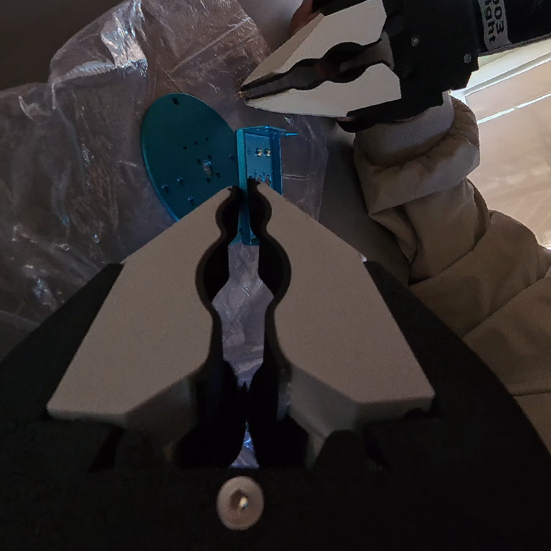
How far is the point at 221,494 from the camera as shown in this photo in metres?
0.055

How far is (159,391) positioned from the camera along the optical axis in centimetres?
6.8

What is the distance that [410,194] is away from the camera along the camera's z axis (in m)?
0.383

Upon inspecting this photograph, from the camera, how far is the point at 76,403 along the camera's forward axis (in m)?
0.066

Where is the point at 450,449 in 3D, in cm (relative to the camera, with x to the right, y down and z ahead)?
(2.6, 2.5, 6.5)

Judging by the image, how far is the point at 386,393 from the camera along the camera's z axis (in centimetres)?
7.1

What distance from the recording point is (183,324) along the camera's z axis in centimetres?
8.0

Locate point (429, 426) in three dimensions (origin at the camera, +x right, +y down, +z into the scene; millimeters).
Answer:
(24, 23, 68)

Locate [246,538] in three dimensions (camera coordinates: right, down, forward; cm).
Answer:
(-0.4, 3.0, 5.1)

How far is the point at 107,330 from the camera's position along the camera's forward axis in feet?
0.255

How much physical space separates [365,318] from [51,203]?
0.328ft

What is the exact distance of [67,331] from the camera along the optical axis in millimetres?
77

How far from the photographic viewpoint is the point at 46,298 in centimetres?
11.4
